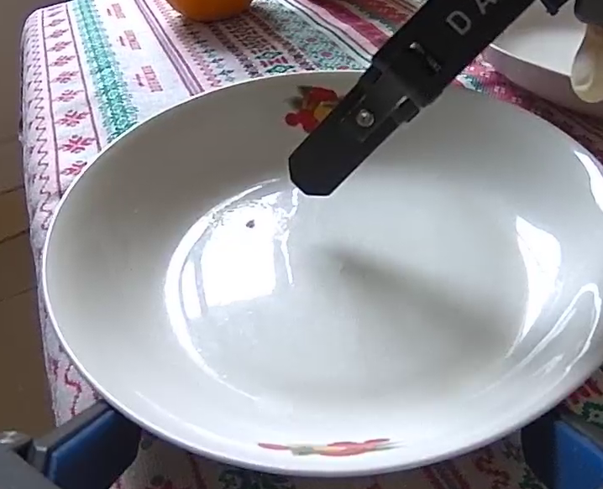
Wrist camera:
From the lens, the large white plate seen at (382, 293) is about 18.9cm away.
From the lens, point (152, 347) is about 16.7cm away.
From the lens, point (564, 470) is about 10.9cm away.
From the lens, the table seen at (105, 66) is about 35.1cm away.
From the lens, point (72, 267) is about 17.1cm away.
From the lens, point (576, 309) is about 16.0cm away.
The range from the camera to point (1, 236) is 113.3cm.
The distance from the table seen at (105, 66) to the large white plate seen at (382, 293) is 24.7cm.
